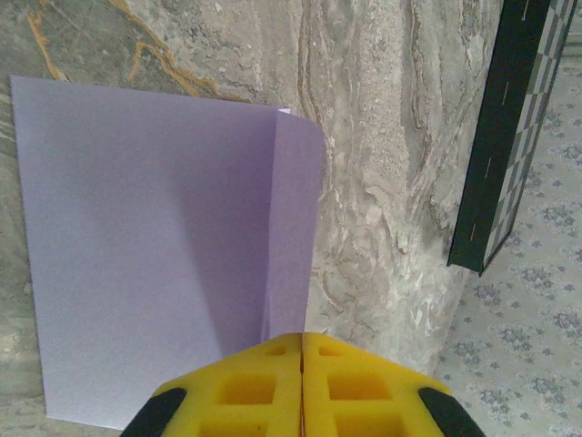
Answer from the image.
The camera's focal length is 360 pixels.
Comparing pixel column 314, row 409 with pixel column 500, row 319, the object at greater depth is pixel column 500, row 319.
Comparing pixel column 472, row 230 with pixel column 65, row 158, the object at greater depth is pixel column 472, row 230.
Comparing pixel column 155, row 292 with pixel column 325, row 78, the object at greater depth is pixel column 325, row 78.
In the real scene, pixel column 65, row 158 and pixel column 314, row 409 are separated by 8.5 cm, point to point.
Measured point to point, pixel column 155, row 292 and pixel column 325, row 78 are 12.1 cm apart.
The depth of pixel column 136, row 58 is 10.2 cm.
